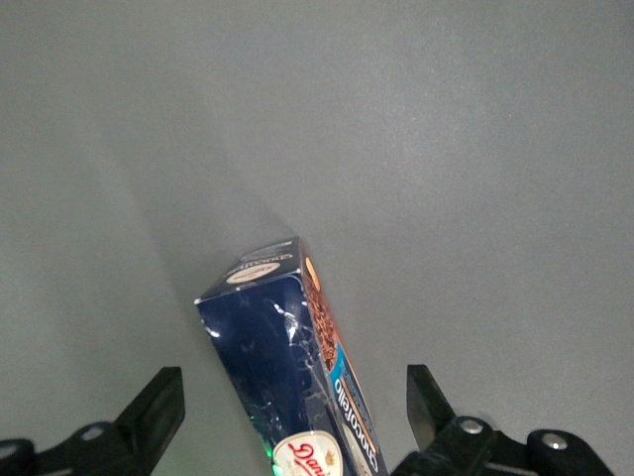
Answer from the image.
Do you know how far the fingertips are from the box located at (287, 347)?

The gap is 3.5 centimeters.

